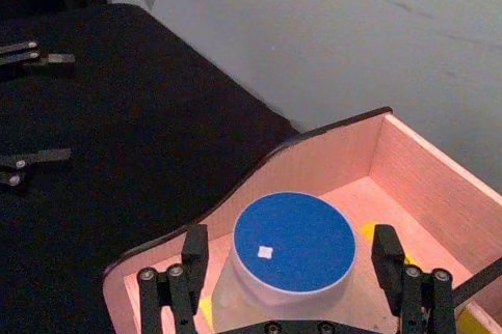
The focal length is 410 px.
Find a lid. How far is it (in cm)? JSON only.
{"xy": [293, 240], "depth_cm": 14.4}
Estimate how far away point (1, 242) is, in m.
0.325
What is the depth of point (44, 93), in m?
0.497
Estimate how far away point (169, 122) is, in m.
0.466
